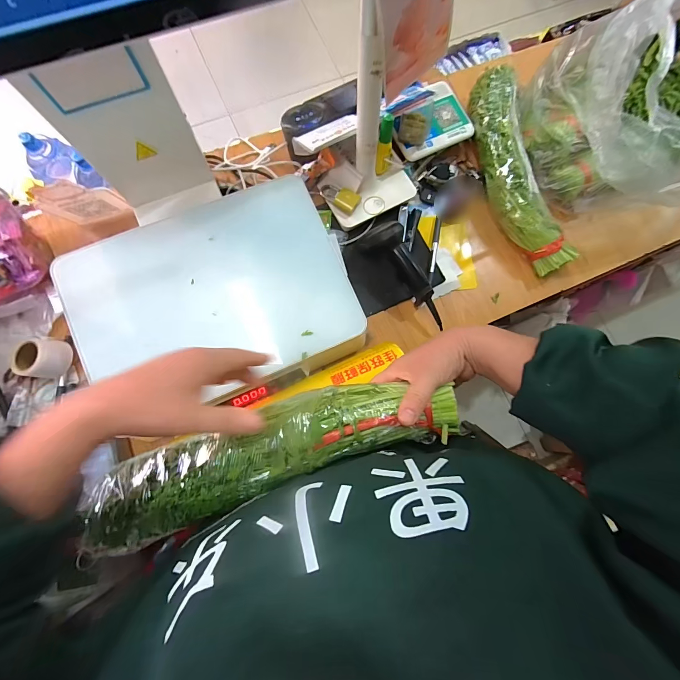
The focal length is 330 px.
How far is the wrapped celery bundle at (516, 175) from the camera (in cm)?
57.0
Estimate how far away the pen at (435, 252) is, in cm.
57.9
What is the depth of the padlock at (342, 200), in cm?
56.1
